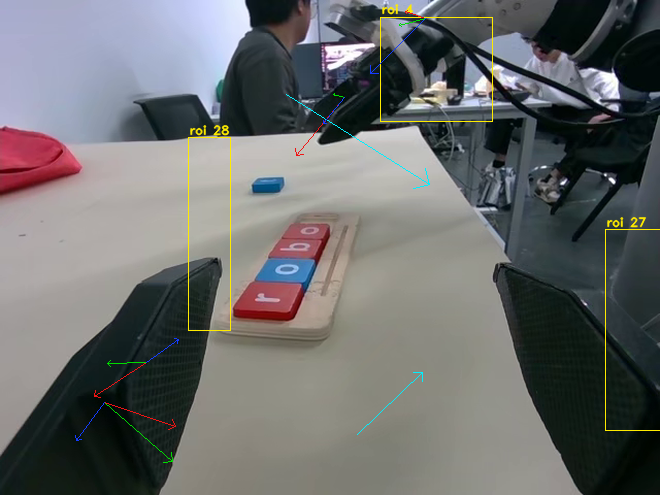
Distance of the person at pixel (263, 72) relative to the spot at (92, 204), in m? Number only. 0.651
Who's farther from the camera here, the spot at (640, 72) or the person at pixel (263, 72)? person at pixel (263, 72)
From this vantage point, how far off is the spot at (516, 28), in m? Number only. 0.305
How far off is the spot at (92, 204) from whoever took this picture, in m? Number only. 0.417
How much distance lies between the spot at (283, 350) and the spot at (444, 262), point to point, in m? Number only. 0.126
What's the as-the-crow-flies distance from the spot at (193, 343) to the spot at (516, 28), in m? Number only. 0.339
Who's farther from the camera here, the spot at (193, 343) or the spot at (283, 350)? spot at (283, 350)
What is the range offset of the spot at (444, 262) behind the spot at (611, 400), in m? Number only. 0.198
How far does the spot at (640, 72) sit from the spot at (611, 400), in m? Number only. 0.308
